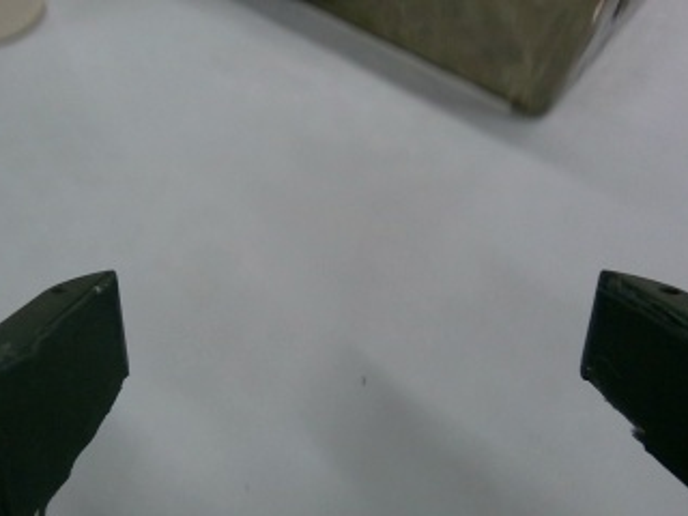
Tell me if the point at (93, 110) is nearer to the camera than 46 centimeters.
[A] No
[B] Yes

B

Roughly how far is the point at (110, 246) from the point at (142, 140) in the actual scene?
[A] 5.4 centimeters
[B] 10.9 centimeters

A

Give the depth of the point at (291, 222) relative to the camera.
[A] 17.7 centimeters
[B] 26.2 centimeters

A

Give me the range from the camera to the point at (304, 398).
[A] 28.2 centimeters
[B] 14.4 centimeters

B

Depth check: which is nearer the camera, the point at (130, 317) or the point at (91, 469)?
[A] the point at (91, 469)
[B] the point at (130, 317)

A

How much distance separates the camera from the point at (142, 140)?
[A] 19.4 centimeters
[B] 9.3 centimeters

A

How far apart, point to point, are the point at (130, 317) and the point at (291, 222)?
[A] 6.7 centimeters
[B] 12.0 centimeters

A

